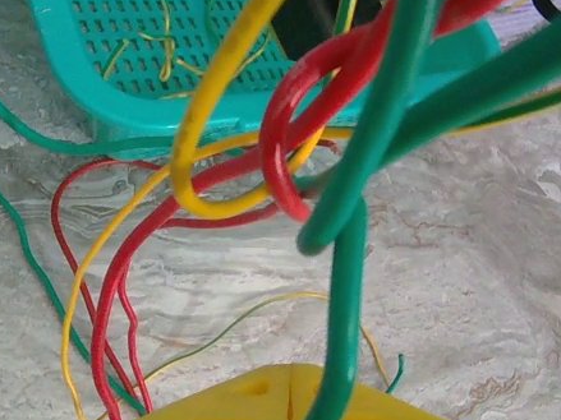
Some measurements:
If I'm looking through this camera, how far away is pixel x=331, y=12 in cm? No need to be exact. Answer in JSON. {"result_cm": 21}
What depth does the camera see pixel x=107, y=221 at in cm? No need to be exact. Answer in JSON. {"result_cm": 27}
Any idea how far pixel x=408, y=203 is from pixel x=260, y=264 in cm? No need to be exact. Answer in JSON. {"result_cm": 13}
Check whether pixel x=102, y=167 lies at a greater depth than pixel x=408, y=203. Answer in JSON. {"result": false}
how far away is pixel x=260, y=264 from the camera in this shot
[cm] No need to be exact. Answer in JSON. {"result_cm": 30}
